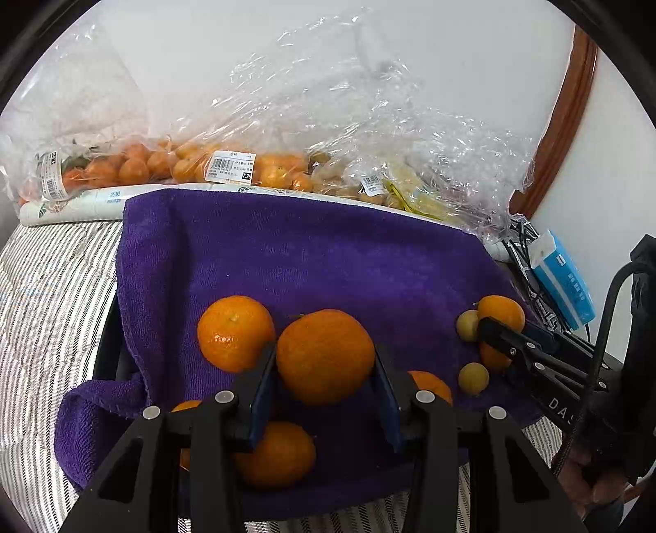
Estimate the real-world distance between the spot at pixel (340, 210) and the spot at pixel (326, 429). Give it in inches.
6.8 in.
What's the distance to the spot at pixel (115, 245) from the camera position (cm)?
16.3 cm.
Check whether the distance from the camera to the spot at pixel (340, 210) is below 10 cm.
No.
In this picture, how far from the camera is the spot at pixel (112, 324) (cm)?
9.2 cm.
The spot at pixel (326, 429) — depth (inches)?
4.7 in.
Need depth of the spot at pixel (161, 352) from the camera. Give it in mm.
108 mm.
